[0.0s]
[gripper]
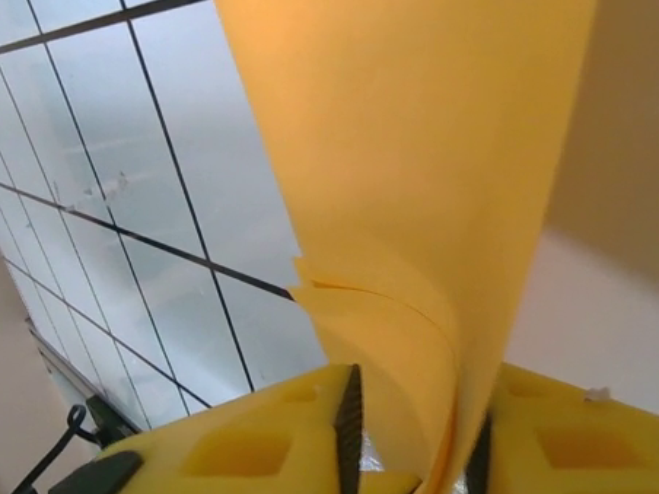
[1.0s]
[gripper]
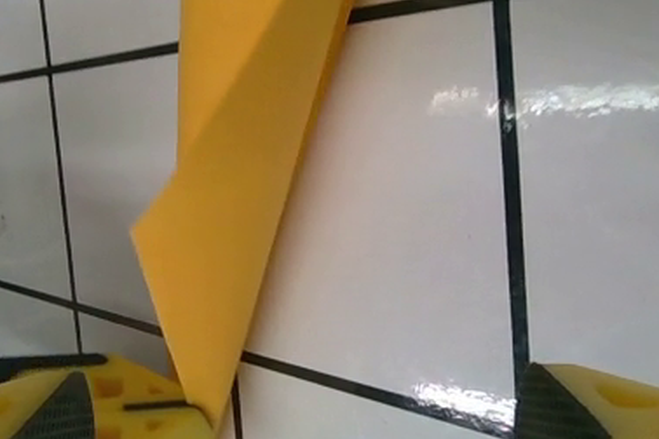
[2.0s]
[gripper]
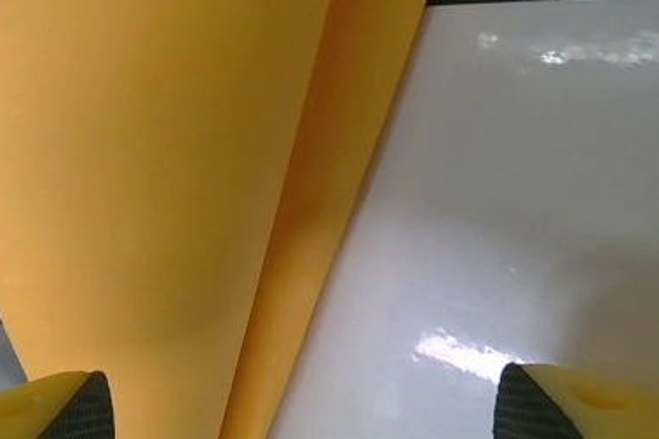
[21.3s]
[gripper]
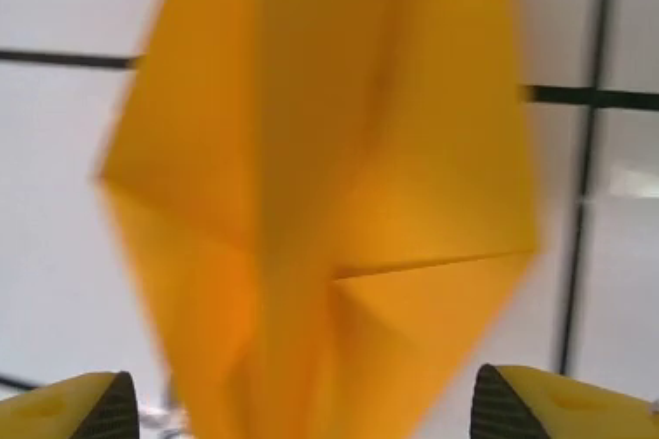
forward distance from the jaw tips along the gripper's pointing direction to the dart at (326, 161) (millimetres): 68
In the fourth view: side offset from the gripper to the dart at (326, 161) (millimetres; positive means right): 6
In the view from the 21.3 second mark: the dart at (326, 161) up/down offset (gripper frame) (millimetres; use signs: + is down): -2
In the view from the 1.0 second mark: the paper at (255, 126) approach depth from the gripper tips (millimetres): 88
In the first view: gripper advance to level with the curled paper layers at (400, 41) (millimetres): 42
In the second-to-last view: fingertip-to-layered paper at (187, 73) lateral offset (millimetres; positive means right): -20
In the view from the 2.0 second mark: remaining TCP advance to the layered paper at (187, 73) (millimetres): 44
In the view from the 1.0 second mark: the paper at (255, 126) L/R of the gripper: left
